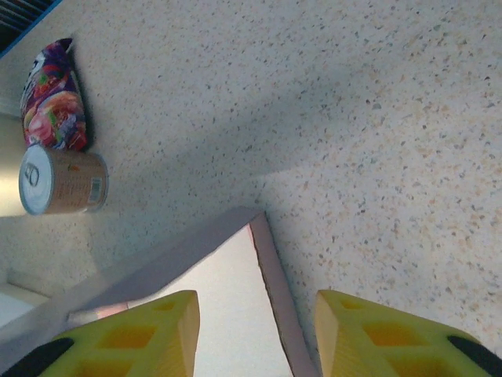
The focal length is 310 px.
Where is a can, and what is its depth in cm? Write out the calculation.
Location: (60, 181)
Edge pixels: (19, 180), (107, 180)
Size in pixels = 107 − 19 = 88 px
Actual size ≈ 9.7 cm
Depth = focal length × actual size ÷ size in pixels = 310 × 9.7 ÷ 88 = 34.2 cm
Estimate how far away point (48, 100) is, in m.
0.369
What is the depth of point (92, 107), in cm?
38.1
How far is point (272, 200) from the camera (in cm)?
24.0
